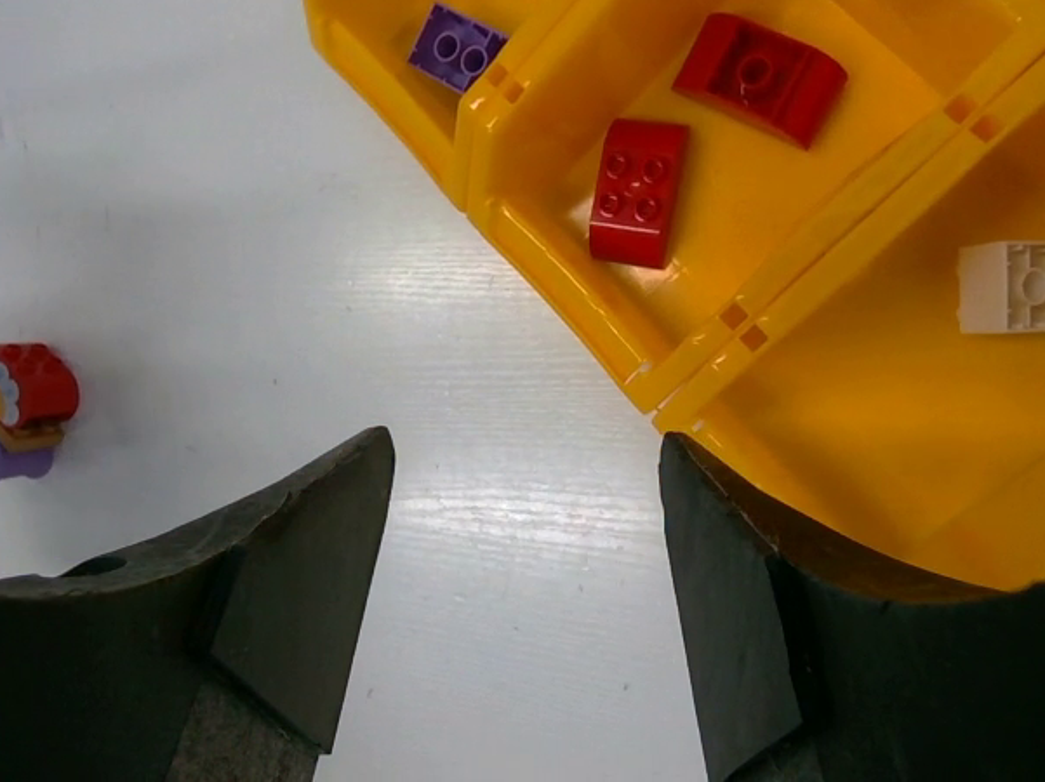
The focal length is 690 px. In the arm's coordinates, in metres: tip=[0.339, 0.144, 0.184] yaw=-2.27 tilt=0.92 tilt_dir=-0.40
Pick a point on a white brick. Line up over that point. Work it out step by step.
White brick: pixel (1025, 289)
Where the gripper would land: (654, 404)
Error right in the image ≈ 0.127 m
Error up in the image ≈ 0.043 m
Image right, in the arm's axes = (cos(yaw), sin(yaw)) = (cos(-2.27), sin(-2.27)) = (-0.644, -0.765)
Image up, in the arm's axes = (-sin(yaw), cos(yaw)) = (0.765, -0.644)
Move = error right × image right + error up × image up = 0.127 × (-0.644, -0.765) + 0.043 × (0.765, -0.644) = (-0.049, -0.125) m
Goal = tip + move = (0.339, 0.144) + (-0.049, -0.125) = (0.290, 0.019) m
Distance to move = √((-0.049)² + (-0.125)²) = 0.134 m
Lined up already (within 0.02 m)? 0.134 ≥ 0.02, so no
